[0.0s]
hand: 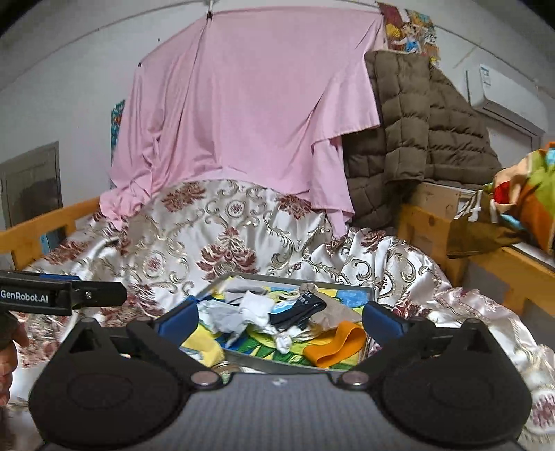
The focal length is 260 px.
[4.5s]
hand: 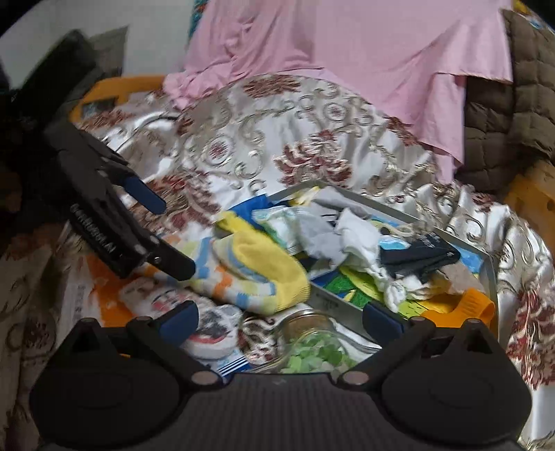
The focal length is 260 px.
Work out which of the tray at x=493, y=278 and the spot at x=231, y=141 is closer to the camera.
the tray at x=493, y=278
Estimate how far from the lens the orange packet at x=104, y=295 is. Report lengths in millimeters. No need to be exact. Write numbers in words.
one hundred sixty-six millimetres
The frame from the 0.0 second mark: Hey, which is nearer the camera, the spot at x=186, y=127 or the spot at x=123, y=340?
the spot at x=123, y=340
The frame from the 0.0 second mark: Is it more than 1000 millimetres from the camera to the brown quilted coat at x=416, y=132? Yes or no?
no
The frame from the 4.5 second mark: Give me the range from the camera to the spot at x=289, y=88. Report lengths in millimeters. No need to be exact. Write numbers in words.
five hundred seventy-eight millimetres
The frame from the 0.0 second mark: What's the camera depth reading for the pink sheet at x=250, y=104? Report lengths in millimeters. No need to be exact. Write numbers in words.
one thousand eleven millimetres
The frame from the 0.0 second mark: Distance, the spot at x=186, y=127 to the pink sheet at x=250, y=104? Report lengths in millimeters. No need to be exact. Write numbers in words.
three hundred nine millimetres
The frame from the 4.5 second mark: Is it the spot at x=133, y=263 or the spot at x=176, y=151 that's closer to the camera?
the spot at x=133, y=263
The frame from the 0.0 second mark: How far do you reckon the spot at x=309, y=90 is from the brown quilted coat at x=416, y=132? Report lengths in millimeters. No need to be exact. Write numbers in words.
six hundred six millimetres
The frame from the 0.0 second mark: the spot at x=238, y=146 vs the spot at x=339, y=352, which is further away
the spot at x=238, y=146
